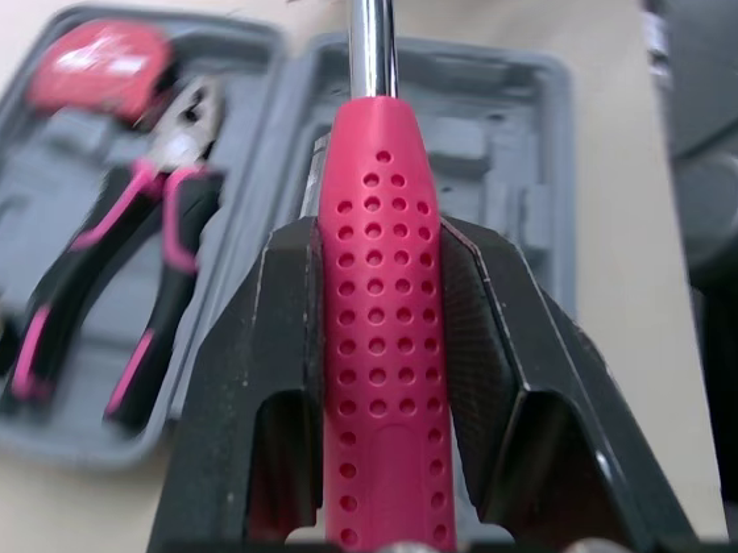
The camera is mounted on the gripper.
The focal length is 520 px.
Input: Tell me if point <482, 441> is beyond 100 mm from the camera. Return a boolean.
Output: False
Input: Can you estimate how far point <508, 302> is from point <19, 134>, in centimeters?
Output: Approx. 26.7 cm.
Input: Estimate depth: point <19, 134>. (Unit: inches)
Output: Approx. 9.5 in.
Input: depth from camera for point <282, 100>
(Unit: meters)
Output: Approx. 0.238 m.
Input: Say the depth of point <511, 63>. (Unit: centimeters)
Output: Approx. 24.3 cm.
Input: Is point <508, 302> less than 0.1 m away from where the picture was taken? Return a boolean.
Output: True
